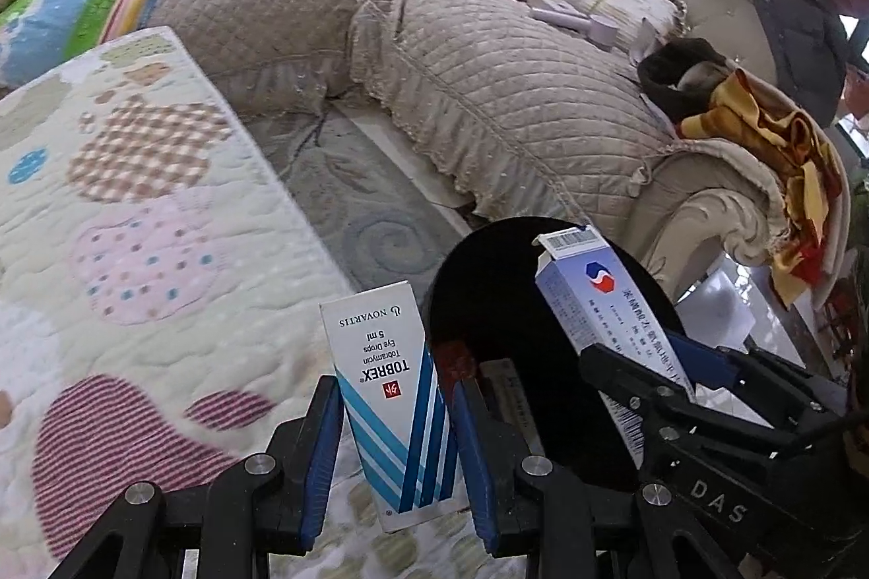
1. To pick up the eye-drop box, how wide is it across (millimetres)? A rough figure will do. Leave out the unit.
26
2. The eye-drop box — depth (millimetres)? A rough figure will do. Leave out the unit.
110
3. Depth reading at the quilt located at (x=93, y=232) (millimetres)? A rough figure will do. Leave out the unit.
196
